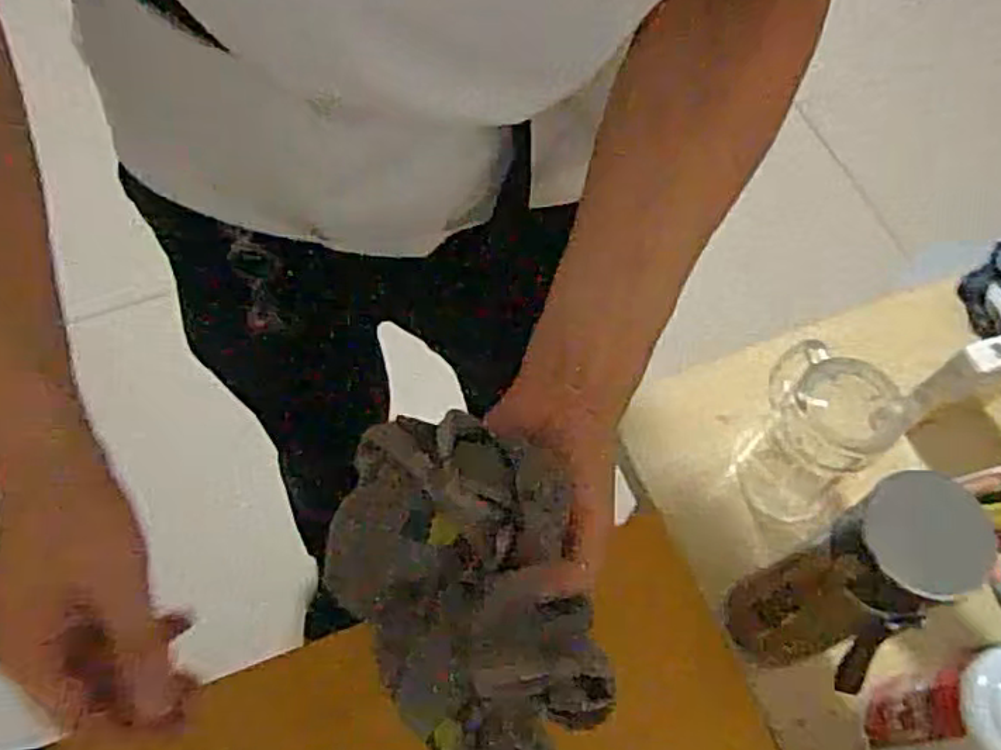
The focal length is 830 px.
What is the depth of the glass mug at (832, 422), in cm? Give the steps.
Edges: (856, 358), (785, 525)
Real size ~ 13.6 cm
Apparent size = sqrt((856 - 785)**2 + (525 - 358)**2) = 181 px
Distance from the camera = focal length * real size / apparent size = 830 * 13.6 / 181 = 62.4 cm
